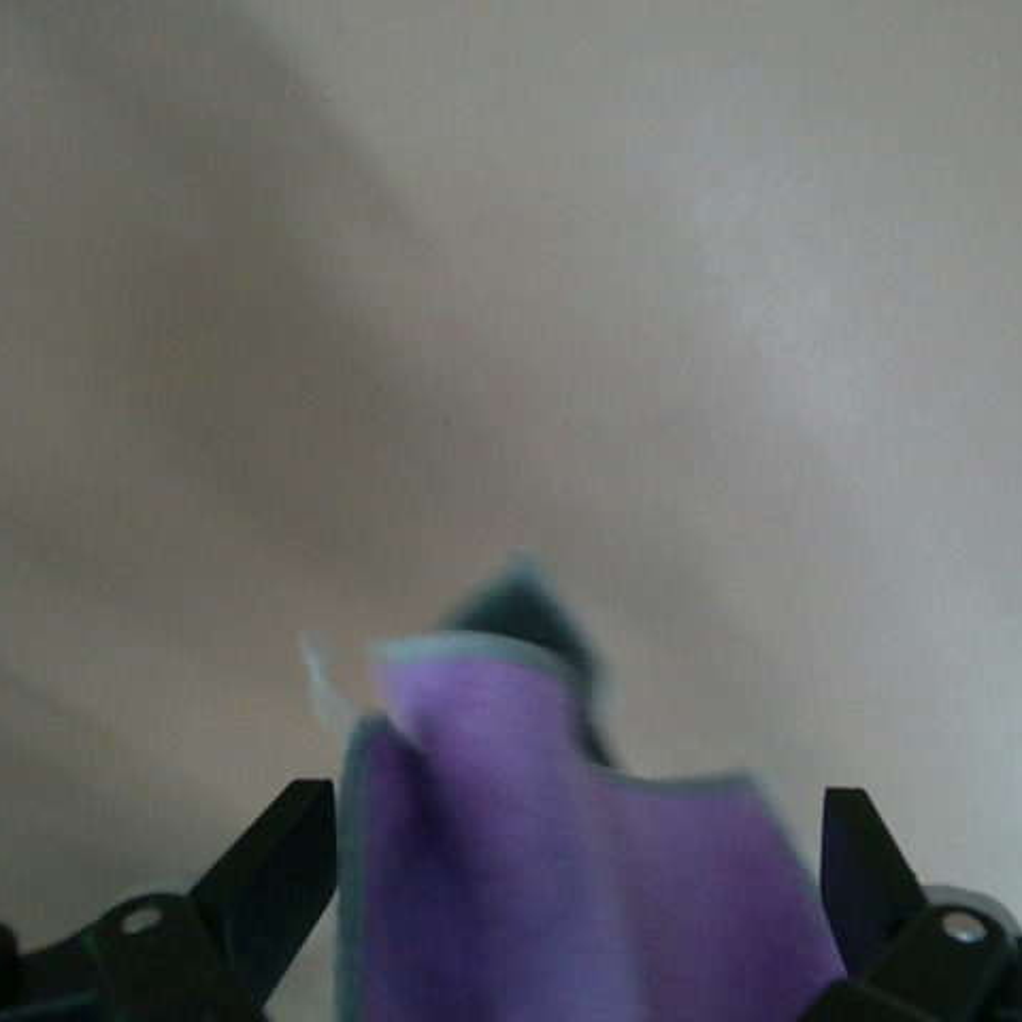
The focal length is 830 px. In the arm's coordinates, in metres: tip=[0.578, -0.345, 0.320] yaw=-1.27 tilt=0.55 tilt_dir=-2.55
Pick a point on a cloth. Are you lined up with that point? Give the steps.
Cloth: pixel (524, 882)
Spot straight below the gripper: (580, 832)
Gap right in the picture ≈ -0.012 m
Gap up in the picture ≈ 0.010 m, ignoring height (the point only appears below the landing spot because of the viewpoint)
Picture right, in the arm's axes = (cos(yaw), sin(yaw)) = (cos(-1.27), sin(-1.27)) = (0.296, -0.955)
Picture up, in the arm's axes = (-sin(yaw), cos(yaw)) = (0.955, 0.296)
Move = gap right × picture right + gap up × picture up = -0.012 × (0.296, -0.955) + 0.010 × (0.955, 0.296) = (0.006, 0.014) m
Target = tip + move = (0.578, -0.345) + (0.006, 0.014) = (0.584, -0.331) m
Length of the move = √(0.006² + 0.014²) = 0.015 m
Lined up (within 0.02 m)? 0.015 < 0.02, so yes
